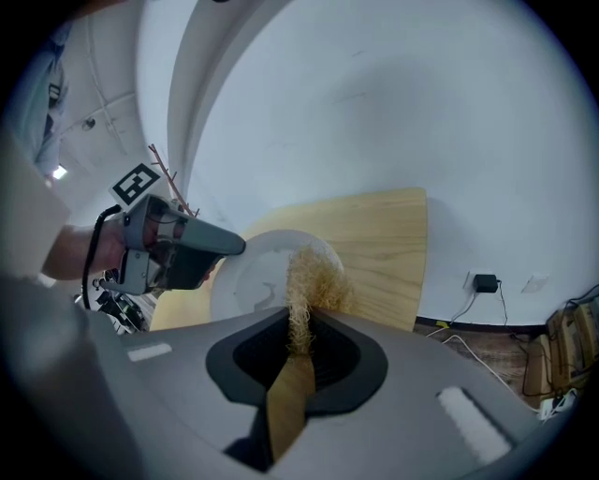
Measured in 3D, the distance from the spot at (353, 279) to the spot at (411, 292) is 63 mm.
From where the picture was taken, the spot at (411, 292) is about 107 mm away.
As the crow flies, the spot at (398, 164) to the spot at (397, 256) is 233 mm.
The Euclidean distance from the spot at (312, 193) to the spot at (343, 125) measures 228 mm.
From the lens, the spot at (416, 217) is about 182 mm away.
Of the pair the spot at (353, 279) and the spot at (398, 164), the one farther out is the spot at (398, 164).
